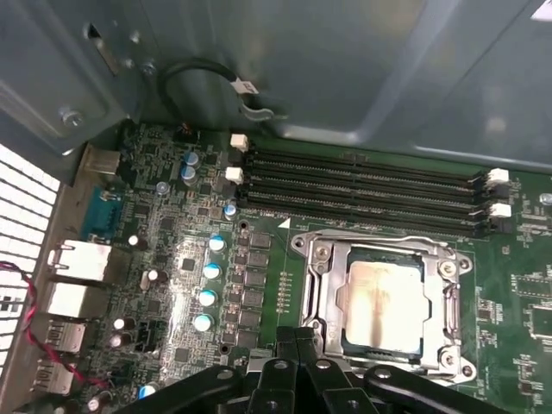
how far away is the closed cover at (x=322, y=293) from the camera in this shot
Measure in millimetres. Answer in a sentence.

The closed cover at (x=322, y=293) has a depth from the camera of 180 mm.

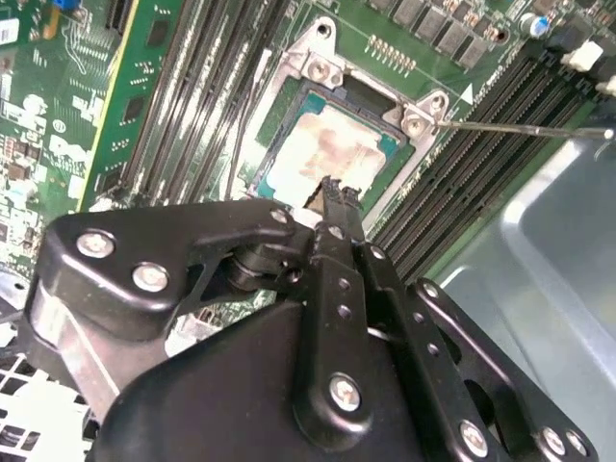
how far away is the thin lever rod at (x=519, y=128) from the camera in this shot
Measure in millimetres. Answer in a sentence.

The thin lever rod at (x=519, y=128) has a depth from the camera of 120 mm.

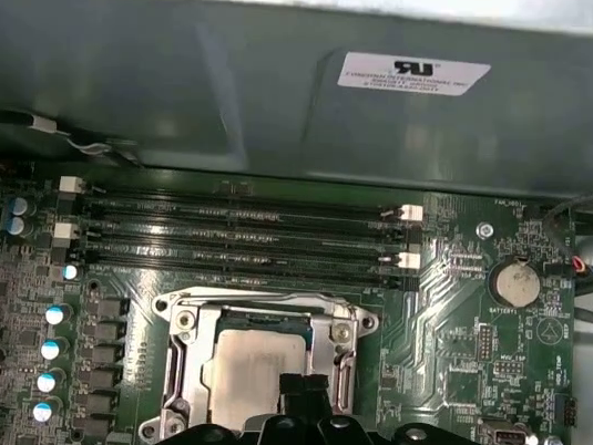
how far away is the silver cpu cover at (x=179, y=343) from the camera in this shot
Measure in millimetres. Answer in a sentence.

The silver cpu cover at (x=179, y=343) has a depth from the camera of 191 mm.

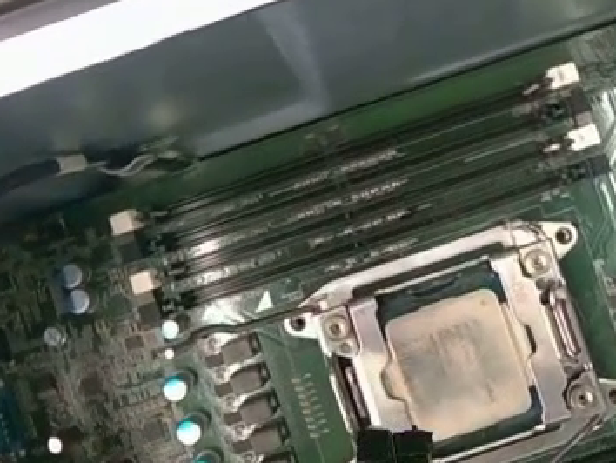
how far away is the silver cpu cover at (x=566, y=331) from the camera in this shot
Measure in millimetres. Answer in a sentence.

The silver cpu cover at (x=566, y=331) has a depth from the camera of 222 mm.

